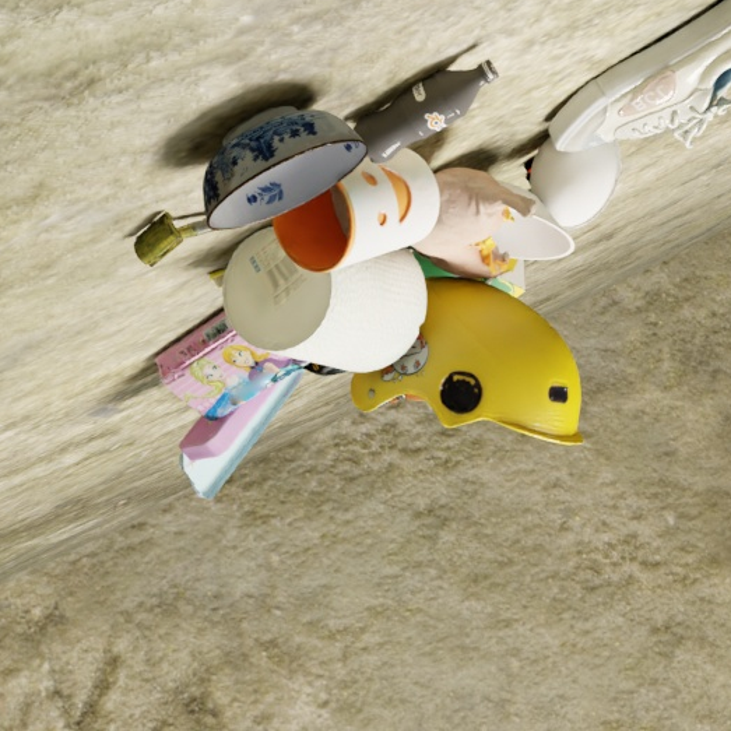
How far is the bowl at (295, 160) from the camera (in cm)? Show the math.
Edges: (206, 221), (364, 142)
True size ≈ 11.3 cm
Apparent size = √((364 − 206)² + (221 − 142)²) = 177 px
Focal length ≈ 1280 px
Distance = focal length × true size ÷ apparent size = 1280 × 11.3 ÷ 177 = 81.7 cm
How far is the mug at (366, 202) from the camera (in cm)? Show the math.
Edges: (277, 239), (438, 187)
True size ≈ 12.9 cm
Apparent size = √((438 − 277)² + (239 − 187)²) = 169 px
Distance = focal length × true size ÷ apparent size = 1280 × 12.9 ÷ 169 = 97.7 cm
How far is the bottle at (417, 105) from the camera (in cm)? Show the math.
Edges: (363, 140), (497, 70)
True size ≈ 10.6 cm
Apparent size = √((497 − 363)² + (140 − 70)²) = 151 px
Distance = focal length × true size ÷ apparent size = 1280 × 10.6 ÷ 151 = 89.9 cm
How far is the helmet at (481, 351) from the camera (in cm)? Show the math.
Edges: (352, 377), (581, 411)
True size ≈ 22.9 cm
Apparent size = √((581 − 352)² + (411 − 377)²) = 232 px
Distance = focal length × true size ÷ apparent size = 1280 × 22.9 ÷ 232 = 126.3 cm
